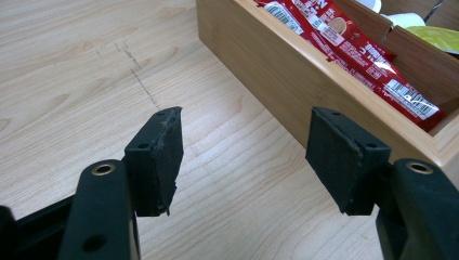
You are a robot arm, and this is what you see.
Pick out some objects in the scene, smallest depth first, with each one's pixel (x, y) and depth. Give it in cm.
1. green packet: [446, 40], 16.3 cm
2. red snack packet: [361, 56], 16.8 cm
3. wooden box: [285, 72], 16.9 cm
4. white plastic object: [403, 20], 19.5 cm

